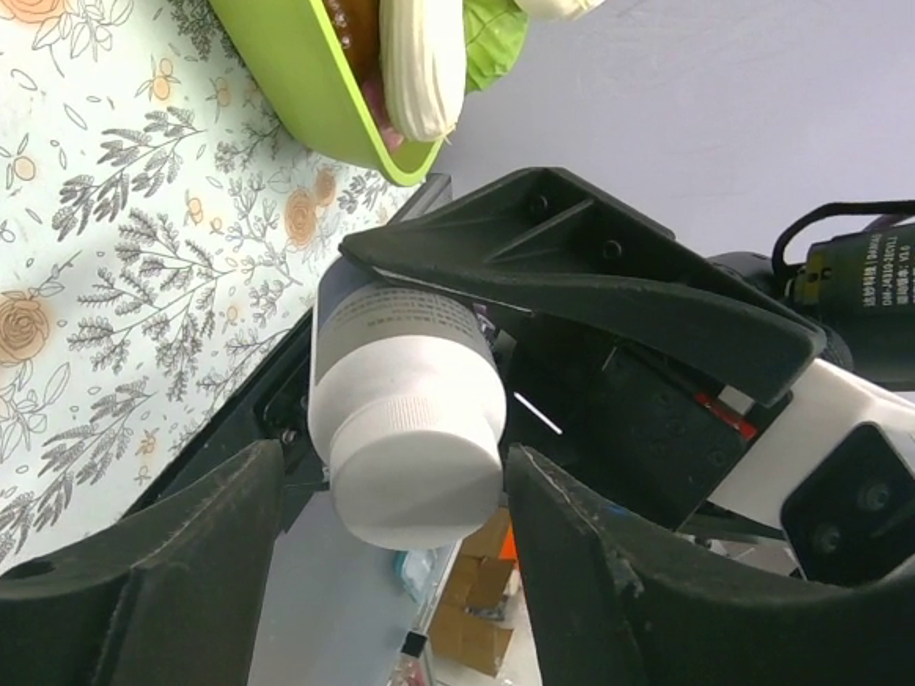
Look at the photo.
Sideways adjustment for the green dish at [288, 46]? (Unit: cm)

Looks like 5.6 centimetres left.

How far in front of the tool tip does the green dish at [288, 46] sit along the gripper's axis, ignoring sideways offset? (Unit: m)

0.246 metres along the approach axis.

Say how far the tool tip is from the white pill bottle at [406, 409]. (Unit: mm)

Estimated at 23 millimetres.

